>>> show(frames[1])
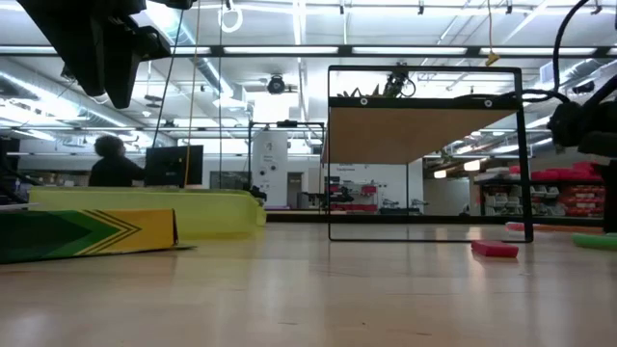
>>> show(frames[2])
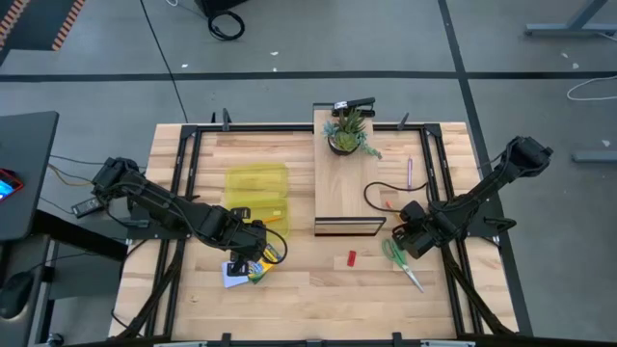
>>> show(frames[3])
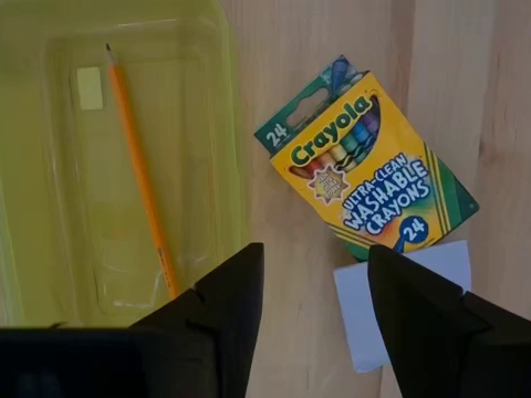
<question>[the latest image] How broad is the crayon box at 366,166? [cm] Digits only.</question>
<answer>6.9</answer>
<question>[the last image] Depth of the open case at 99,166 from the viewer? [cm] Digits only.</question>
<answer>22.5</answer>
